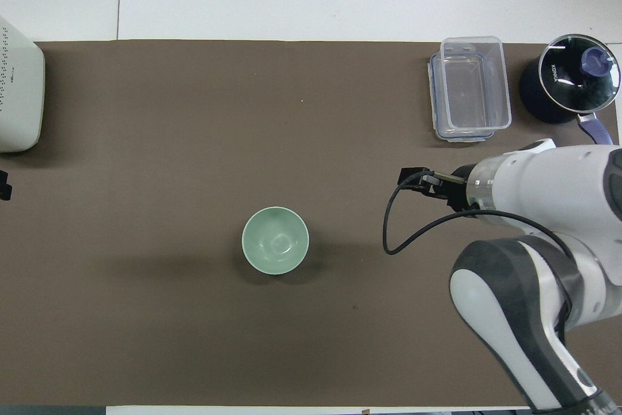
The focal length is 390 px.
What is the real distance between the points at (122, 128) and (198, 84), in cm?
19.5
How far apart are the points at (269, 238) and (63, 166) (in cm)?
48.8
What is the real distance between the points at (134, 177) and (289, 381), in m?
0.549
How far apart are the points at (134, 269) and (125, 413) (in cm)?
29.3
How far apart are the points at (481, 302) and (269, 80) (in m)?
0.677
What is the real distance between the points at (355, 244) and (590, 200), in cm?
52.5
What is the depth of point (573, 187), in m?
0.356
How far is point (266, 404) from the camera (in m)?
0.812
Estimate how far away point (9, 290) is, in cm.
84.1
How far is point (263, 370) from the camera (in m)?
0.817
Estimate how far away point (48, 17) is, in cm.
91.6
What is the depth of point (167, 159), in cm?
87.4
